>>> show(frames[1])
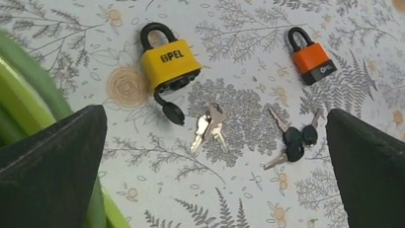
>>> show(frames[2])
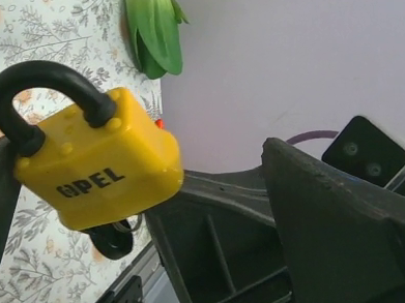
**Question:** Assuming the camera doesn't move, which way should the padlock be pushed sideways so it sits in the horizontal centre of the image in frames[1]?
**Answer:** left

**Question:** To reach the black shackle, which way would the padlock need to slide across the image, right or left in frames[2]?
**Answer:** left

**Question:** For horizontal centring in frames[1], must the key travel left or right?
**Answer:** left

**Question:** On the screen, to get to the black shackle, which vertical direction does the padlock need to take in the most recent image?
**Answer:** up

